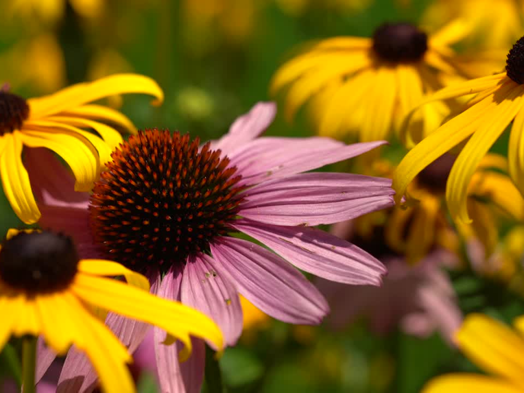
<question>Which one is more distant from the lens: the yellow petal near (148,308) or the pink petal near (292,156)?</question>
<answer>The more distant is the pink petal.</answer>
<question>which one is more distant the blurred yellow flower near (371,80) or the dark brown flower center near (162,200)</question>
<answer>My answer is the blurred yellow flower.</answer>
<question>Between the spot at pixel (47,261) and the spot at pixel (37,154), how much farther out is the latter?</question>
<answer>It's 64 millimetres deeper.</answer>
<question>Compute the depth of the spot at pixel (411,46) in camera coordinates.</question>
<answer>Roughly 337 millimetres from the viewpoint.</answer>
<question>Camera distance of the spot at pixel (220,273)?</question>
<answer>Estimated at 272 millimetres.</answer>
